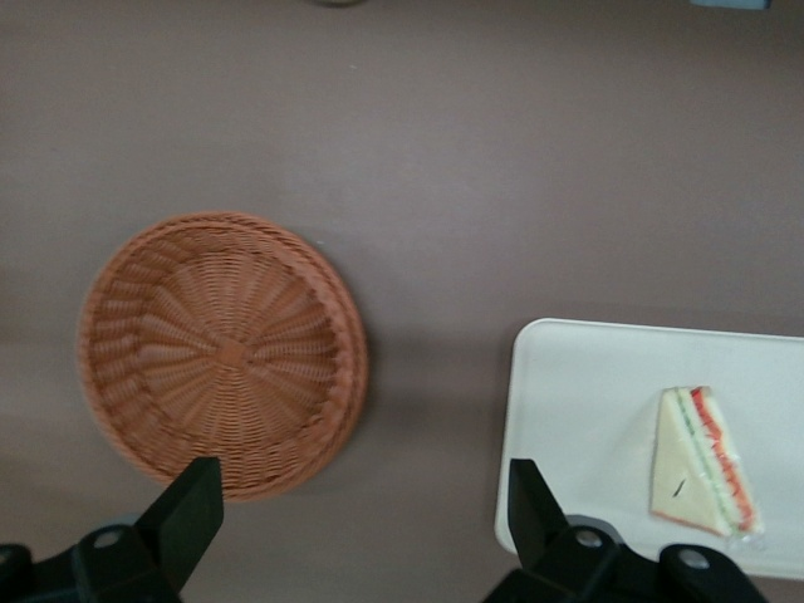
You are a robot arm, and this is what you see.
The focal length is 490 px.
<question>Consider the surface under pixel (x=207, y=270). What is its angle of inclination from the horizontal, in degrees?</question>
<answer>about 3°</answer>
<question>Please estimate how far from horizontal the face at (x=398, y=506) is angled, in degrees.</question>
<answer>about 0°</answer>
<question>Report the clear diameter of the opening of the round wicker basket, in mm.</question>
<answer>about 274mm</answer>
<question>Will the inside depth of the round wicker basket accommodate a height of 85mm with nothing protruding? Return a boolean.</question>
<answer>false</answer>
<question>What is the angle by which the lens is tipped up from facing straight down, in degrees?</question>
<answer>about 6°</answer>
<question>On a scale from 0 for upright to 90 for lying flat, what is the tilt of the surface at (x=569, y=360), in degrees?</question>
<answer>about 89°</answer>
